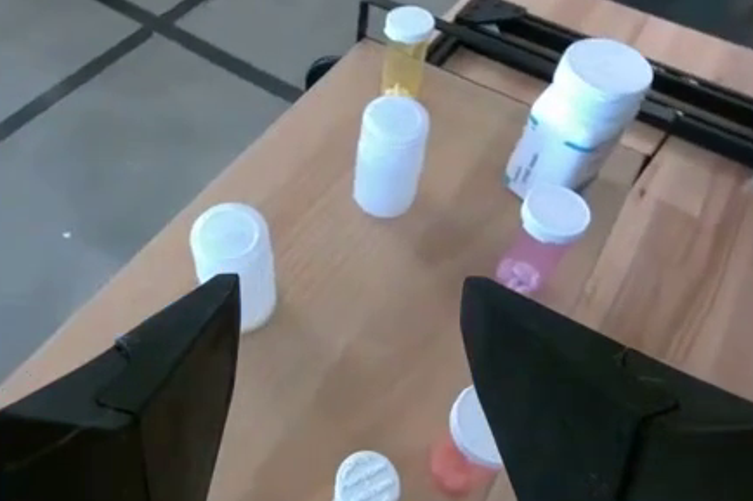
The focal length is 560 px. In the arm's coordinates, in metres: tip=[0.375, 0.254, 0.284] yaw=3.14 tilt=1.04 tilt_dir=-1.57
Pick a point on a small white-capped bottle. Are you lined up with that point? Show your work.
Small white-capped bottle: at (366, 479)
Spot straight below the gripper: (344, 487)
Offset right in the image ~ 0.004 m
Offset up in the image ~ -0.013 m
Image right, in the arm's axes = (cos(yaw), sin(yaw)) = (cos(3.14), sin(3.14)) = (-1.000, 0.002)
Image up, in the arm's axes = (-sin(yaw), cos(yaw)) = (-0.002, -1.000)
Move = offset right * image right + offset up * image up = 0.004 * (-1.000, 0.002) + (-0.013) * (-0.002, -1.000) = (-0.004, 0.013) m
Target = tip + move = (0.375, 0.254) + (-0.004, 0.013) = (0.371, 0.267) m
Length of the move = sqrt((-0.004)**2 + 0.013**2) = 0.014 m
Lined up (within 0.02 m)? 0.014 < 0.02, so yes
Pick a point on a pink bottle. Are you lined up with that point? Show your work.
Pink bottle: at (556, 215)
Spot straight below the gripper: (344, 487)
Offset right in the image ~ 0.089 m
Offset up in the image ~ 0.088 m
Image right, in the arm's axes = (cos(yaw), sin(yaw)) = (cos(3.14), sin(3.14)) = (-1.000, 0.002)
Image up, in the arm's axes = (-sin(yaw), cos(yaw)) = (-0.002, -1.000)
Move = offset right * image right + offset up * image up = 0.089 * (-1.000, 0.002) + 0.088 * (-0.002, -1.000) = (-0.089, -0.088) m
Target = tip + move = (0.375, 0.254) + (-0.089, -0.088) = (0.286, 0.166) m
Length of the move = sqrt((-0.089)**2 + (-0.088)**2) = 0.125 m
Lined up (within 0.02 m)? 0.125 >= 0.02, so no
